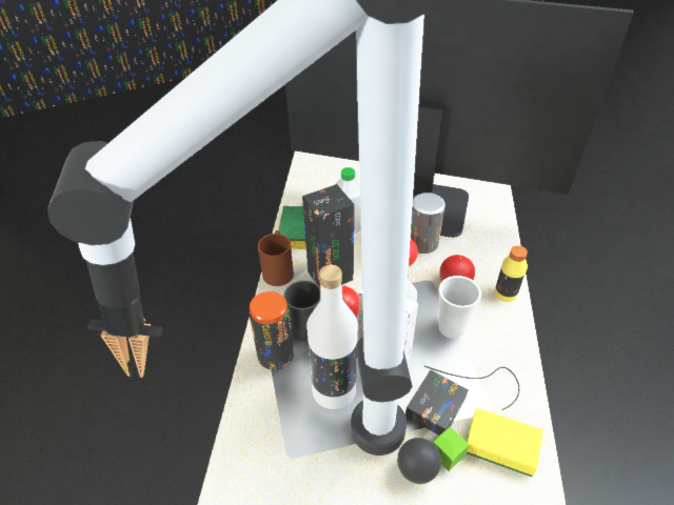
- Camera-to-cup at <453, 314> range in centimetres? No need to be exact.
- Estimated at 99 centimeters.
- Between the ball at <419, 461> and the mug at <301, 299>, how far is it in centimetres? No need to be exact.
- They're about 38 centimeters apart.
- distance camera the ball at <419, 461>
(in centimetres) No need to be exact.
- I'd estimate 82 centimeters.
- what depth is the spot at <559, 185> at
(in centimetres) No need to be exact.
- 117 centimeters or so.
